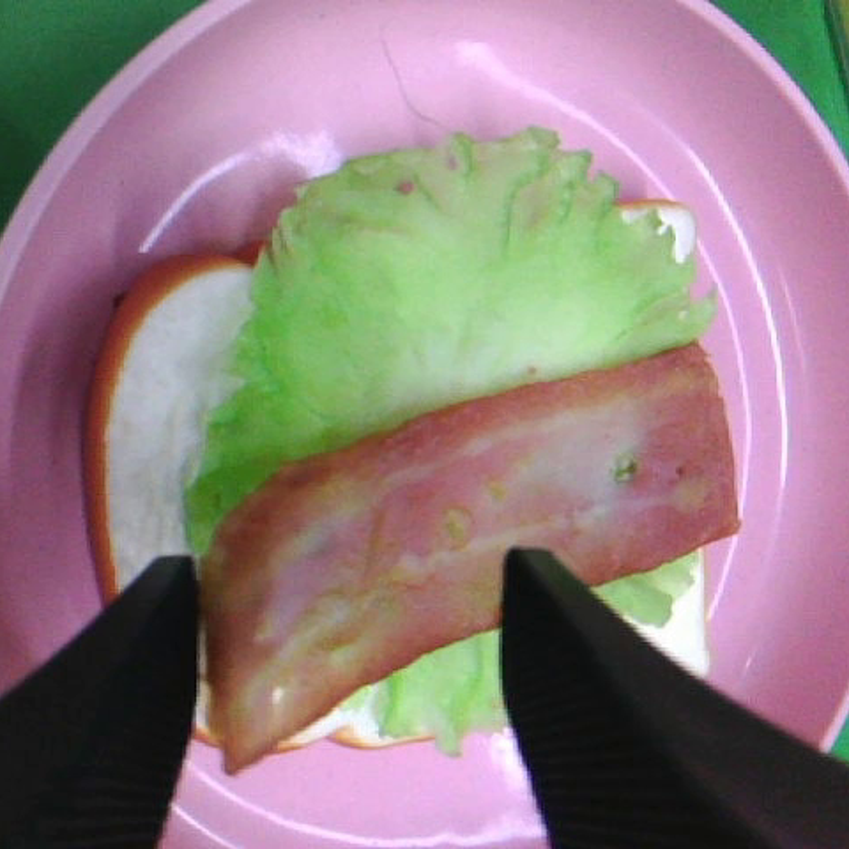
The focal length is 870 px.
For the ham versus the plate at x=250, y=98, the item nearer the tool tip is the ham.
